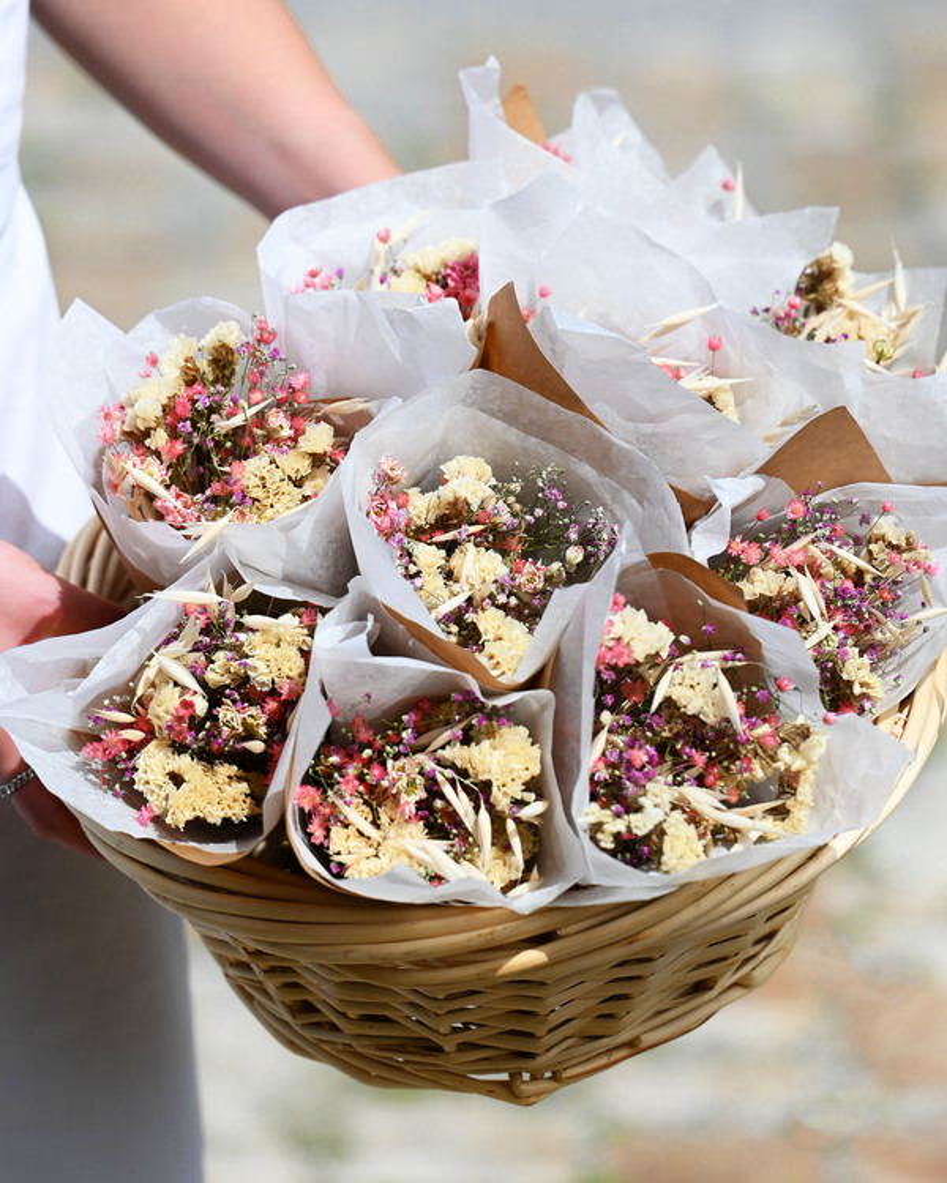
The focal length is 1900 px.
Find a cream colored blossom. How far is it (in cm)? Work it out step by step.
Pixel: (194, 787)
Opposite edges: (134, 772), (258, 805)
Span in pixels = √((258 − 134)² + (805 − 772)²) = 128 px
Real span ≈ 5.0 cm
Distance from the camera = focal length × real span / span in pixels = 1900 × 5.0 / 128 = 74.2 cm
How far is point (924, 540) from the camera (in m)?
0.833
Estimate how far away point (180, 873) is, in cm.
75.1
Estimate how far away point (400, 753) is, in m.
0.740
